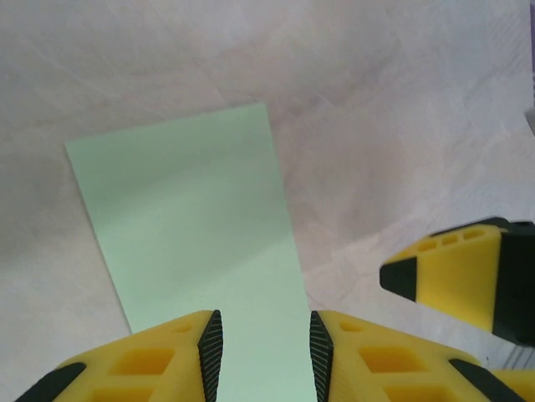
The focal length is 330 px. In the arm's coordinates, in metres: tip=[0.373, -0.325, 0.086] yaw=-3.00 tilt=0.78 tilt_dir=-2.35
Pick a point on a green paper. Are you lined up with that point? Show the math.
Green paper: pixel (182, 194)
Spot straight below the gripper: (172, 280)
Offset right in the picture ≈ 0.004 m
Offset up in the picture ≈ 0.038 m
Picture right, in the arm's axes = (cos(yaw), sin(yaw)) = (cos(-3.00), sin(-3.00)) = (-0.990, -0.141)
Picture up, in the arm's axes = (-sin(yaw), cos(yaw)) = (0.141, -0.990)
Move = offset right × picture right + offset up × picture up = 0.004 × (-0.990, -0.141) + 0.038 × (0.141, -0.990) = (0.001, -0.038) m
New position = tip + move = (0.373, -0.325) + (0.001, -0.038) = (0.374, -0.363) m
Length of the move = √(0.001² + (-0.038)²) = 0.038 m
Lined up (within 0.02 m)? 0.038 ≥ 0.02, so no
